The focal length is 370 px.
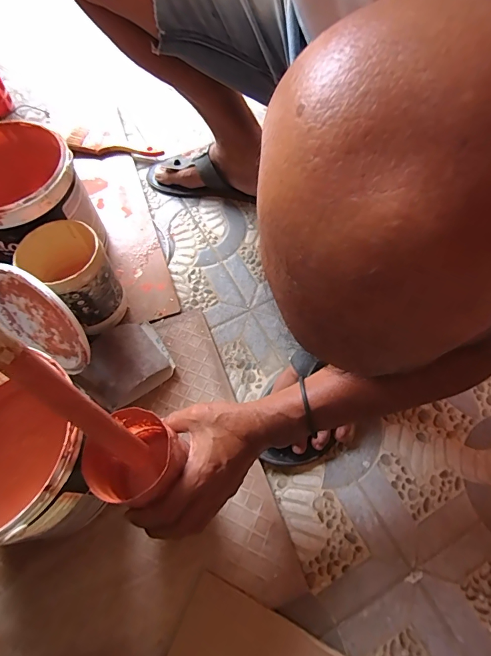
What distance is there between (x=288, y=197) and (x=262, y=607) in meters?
0.49

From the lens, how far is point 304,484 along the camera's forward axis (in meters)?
0.51

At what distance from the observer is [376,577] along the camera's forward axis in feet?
1.52

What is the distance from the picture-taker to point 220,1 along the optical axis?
1.369 feet

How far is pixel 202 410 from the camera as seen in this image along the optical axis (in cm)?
40.2

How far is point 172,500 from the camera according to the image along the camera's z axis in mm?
359

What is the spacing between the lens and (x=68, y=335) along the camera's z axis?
49.2 centimetres

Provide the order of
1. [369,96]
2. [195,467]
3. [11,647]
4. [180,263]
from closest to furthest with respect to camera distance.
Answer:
[369,96], [195,467], [11,647], [180,263]

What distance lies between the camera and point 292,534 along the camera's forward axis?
1.581 ft

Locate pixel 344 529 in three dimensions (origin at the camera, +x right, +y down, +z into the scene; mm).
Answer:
(123, 250, 484)

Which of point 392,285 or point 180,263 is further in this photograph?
point 180,263

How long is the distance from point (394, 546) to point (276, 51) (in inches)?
24.18

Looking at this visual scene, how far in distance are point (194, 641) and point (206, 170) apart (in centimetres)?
67.3

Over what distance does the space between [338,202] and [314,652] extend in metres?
0.52

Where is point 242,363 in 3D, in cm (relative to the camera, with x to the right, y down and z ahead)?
(-0.5, 5.2, 57.9)

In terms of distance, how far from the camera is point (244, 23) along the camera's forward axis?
422 millimetres

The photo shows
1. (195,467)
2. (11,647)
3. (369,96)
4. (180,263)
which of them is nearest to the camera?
(369,96)

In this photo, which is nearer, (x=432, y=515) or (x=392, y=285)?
(x=392, y=285)

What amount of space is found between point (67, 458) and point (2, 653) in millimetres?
268

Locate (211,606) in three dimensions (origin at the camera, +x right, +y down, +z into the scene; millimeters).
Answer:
(-39, 314, 445)

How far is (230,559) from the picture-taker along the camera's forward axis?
0.46 m

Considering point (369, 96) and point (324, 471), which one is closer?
point (369, 96)

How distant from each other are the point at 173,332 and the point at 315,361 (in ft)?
0.75
